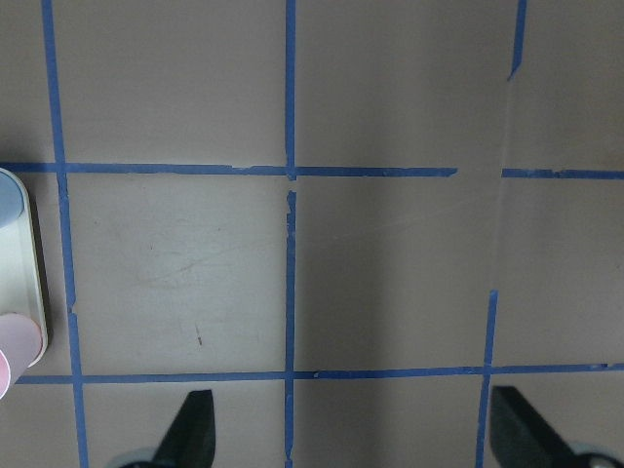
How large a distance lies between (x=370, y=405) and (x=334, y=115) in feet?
1.121

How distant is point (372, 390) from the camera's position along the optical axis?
1.781 feet

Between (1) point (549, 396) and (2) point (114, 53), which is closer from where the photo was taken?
(2) point (114, 53)

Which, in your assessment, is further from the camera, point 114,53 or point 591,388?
point 591,388

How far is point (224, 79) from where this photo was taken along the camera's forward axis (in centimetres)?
46.4

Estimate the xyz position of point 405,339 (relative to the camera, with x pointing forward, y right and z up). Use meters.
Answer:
(0.534, 0.107, -0.123)

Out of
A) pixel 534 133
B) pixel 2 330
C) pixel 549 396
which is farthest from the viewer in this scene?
pixel 549 396

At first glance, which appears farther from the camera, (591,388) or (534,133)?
(591,388)

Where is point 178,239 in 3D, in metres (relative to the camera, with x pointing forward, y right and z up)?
(0.490, -0.147, -0.004)

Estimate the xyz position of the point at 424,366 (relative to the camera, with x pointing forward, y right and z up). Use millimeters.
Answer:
(543, 132, -156)

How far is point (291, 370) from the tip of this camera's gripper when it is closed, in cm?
38.4

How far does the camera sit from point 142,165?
0.473 metres

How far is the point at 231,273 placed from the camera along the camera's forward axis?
502 millimetres

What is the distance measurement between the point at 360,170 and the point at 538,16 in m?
0.248

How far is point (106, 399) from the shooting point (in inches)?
20.36

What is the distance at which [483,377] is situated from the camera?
0.552 m

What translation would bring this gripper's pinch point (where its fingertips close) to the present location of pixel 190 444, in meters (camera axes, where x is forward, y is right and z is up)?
(-0.041, -0.045, 0.003)

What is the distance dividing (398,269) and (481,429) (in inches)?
9.36

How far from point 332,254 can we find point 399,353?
0.145 m

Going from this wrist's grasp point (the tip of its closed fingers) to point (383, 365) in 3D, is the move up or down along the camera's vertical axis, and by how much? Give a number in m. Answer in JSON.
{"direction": "down", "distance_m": 0.096}

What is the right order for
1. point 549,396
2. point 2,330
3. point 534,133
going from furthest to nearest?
point 549,396 > point 534,133 > point 2,330

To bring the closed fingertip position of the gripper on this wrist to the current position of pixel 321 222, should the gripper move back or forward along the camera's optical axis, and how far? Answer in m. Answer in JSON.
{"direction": "forward", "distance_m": 0.339}

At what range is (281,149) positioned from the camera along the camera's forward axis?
1.580ft

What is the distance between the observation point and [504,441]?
135 mm

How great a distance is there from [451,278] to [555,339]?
0.157 metres

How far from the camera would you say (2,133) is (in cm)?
45.5

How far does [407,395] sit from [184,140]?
39.0cm
